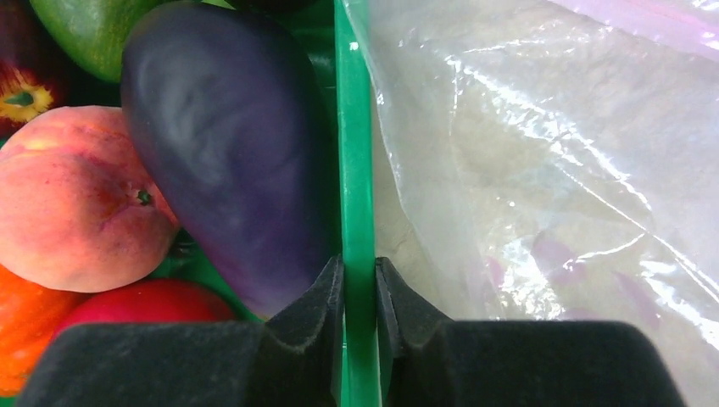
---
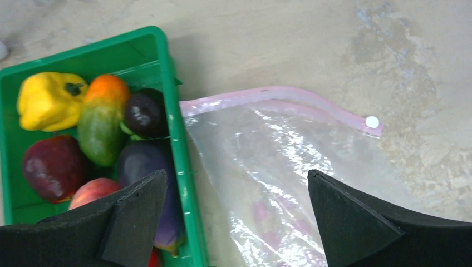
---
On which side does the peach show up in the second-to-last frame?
left
